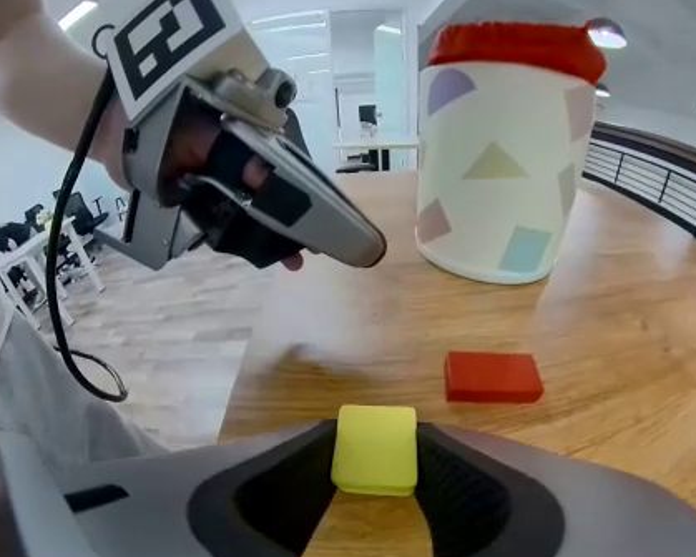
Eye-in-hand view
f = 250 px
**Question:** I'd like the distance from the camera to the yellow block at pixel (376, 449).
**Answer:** 8.4 cm

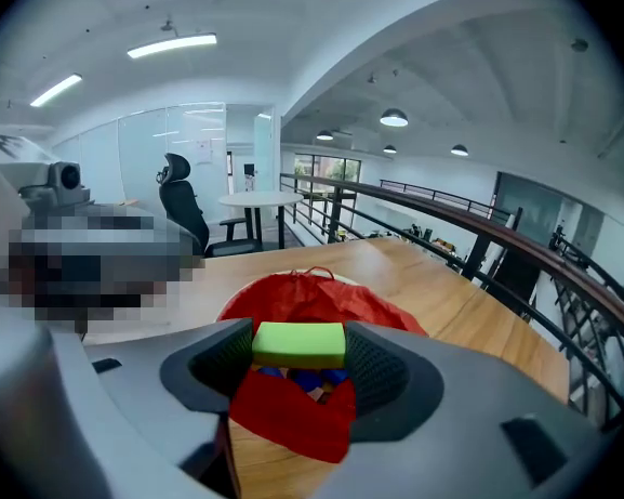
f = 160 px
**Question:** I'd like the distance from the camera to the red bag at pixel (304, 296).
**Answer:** 19.4 cm

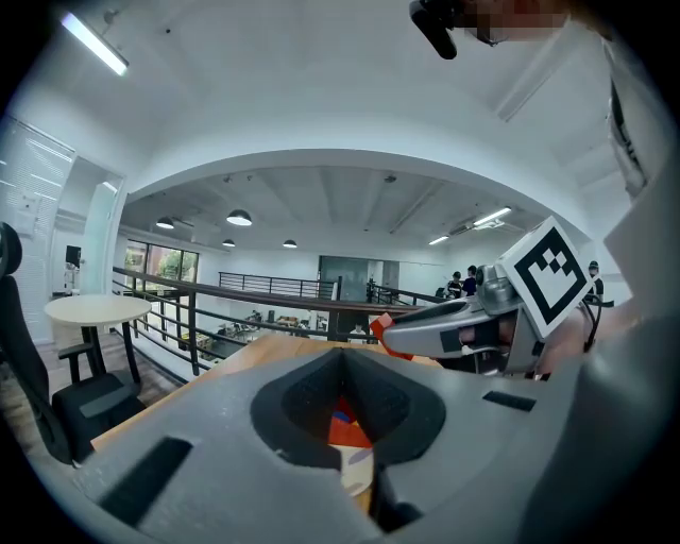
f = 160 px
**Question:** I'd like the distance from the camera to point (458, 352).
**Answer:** 10.6 cm

